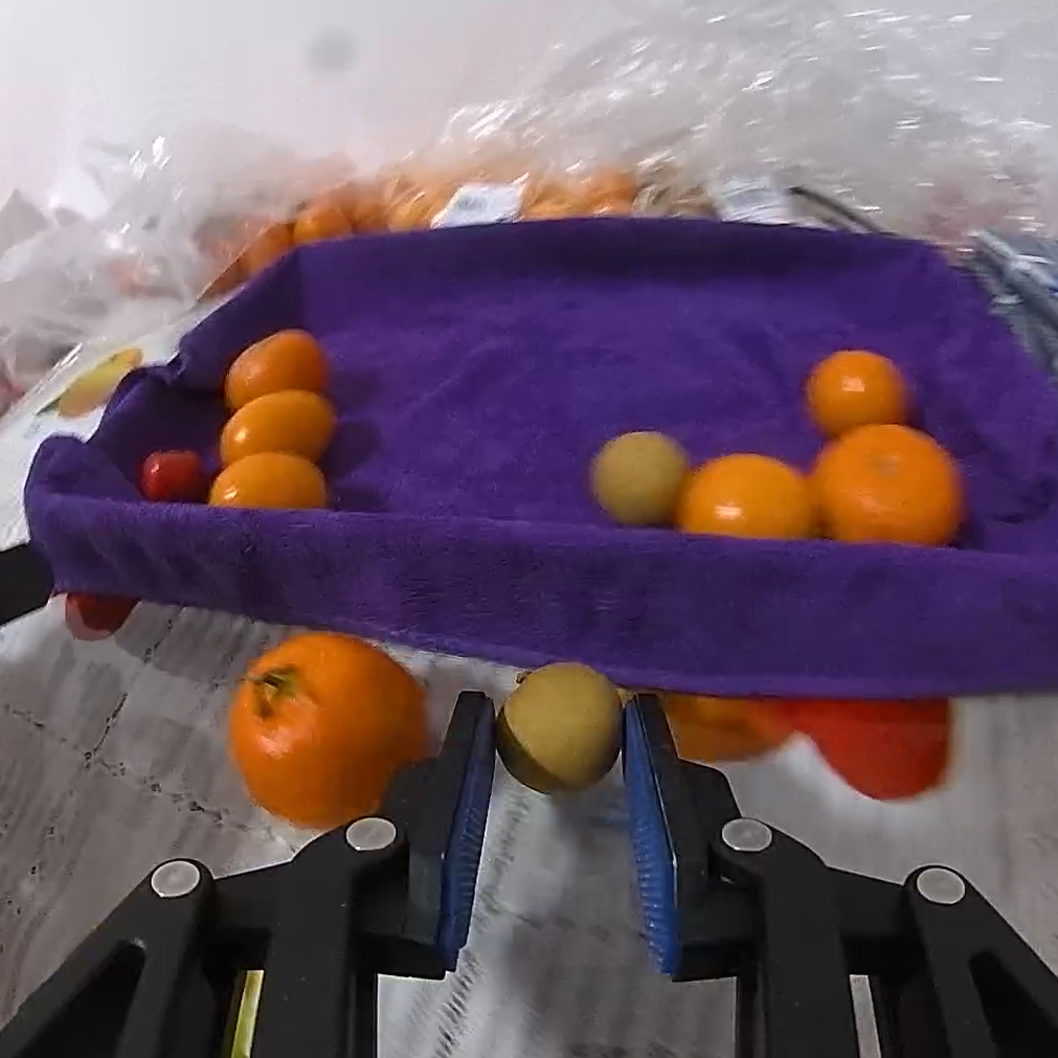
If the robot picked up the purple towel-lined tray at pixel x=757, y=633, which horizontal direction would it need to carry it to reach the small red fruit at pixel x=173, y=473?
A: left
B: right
A: left
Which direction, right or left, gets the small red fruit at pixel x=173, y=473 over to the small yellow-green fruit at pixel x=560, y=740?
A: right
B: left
A: right
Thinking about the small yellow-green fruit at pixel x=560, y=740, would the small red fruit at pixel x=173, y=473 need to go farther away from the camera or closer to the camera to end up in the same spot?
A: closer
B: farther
A: closer
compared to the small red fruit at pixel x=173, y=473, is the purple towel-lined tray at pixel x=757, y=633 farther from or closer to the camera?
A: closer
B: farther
A: closer
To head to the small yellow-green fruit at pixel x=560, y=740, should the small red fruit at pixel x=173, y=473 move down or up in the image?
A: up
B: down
B: down
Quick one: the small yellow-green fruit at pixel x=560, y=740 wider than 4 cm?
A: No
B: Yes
A: No
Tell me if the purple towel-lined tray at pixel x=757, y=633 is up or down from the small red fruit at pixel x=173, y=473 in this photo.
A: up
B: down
B: down
